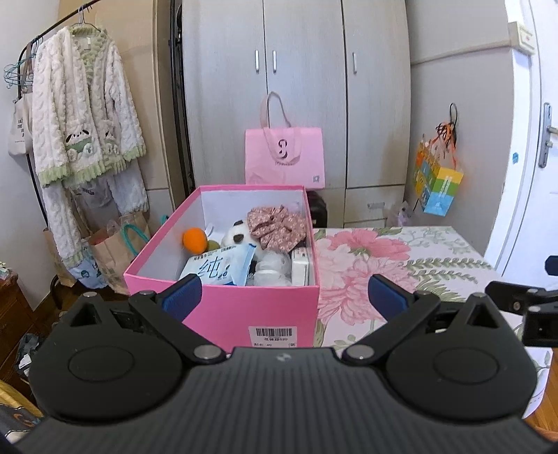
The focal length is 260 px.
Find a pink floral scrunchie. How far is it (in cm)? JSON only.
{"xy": [279, 229], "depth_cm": 40.3}
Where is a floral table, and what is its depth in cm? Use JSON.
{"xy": [401, 258], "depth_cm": 43.8}
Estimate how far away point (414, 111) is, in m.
1.11
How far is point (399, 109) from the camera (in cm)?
108.9
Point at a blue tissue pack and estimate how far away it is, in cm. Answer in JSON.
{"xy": [218, 267], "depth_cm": 34.9}
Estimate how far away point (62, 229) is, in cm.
70.8
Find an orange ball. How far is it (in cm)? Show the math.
Pixel: (194, 239)
Opposite edges: (183, 246), (206, 235)
Span in pixels = √((206 − 183)² + (246 − 235)²) = 25 px
Real span ≈ 4.1 cm
Depth = focal length × real span / span in pixels = 260 × 4.1 / 25 = 42.6 cm
